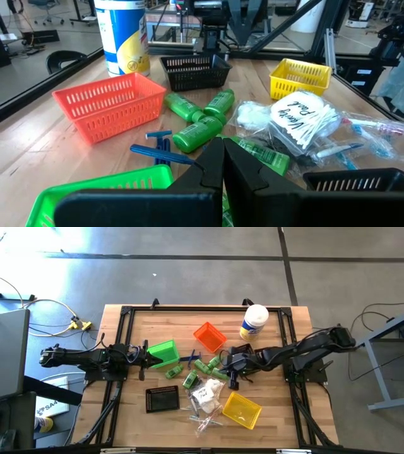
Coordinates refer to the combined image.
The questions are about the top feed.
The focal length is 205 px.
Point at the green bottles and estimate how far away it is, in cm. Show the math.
Pixel: (195, 134)
Edges: (193, 123), (204, 143)
Size in the image = √((204 - 193)² + (143 - 123)²) = 23 px
True size ≈ 3.5 cm
Depth = focal length × true size / size in the image = 205 × 3.5 / 23 = 31.2 cm
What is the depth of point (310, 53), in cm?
70.8
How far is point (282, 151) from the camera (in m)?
0.291
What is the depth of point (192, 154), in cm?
30.6
